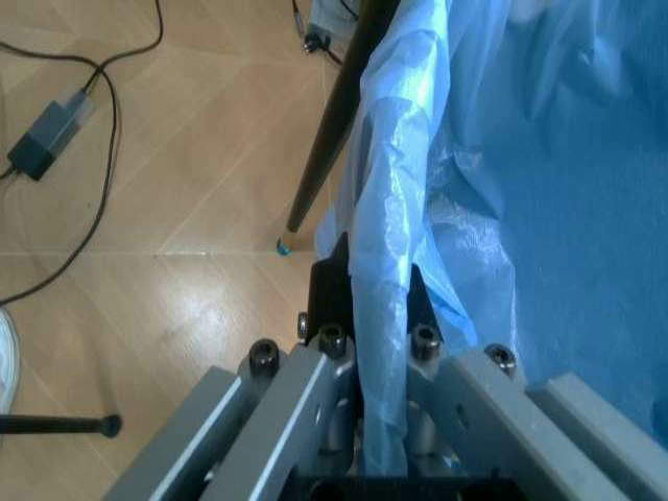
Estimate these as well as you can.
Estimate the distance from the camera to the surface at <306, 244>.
84.4 cm

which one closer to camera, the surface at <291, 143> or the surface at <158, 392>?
the surface at <158, 392>

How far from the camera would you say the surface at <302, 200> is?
64.1 cm

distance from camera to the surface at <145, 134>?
79.2 cm

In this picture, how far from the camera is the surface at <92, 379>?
67.5 cm

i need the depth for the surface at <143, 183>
77.0 cm

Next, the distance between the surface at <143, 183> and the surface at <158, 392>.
35.2 cm

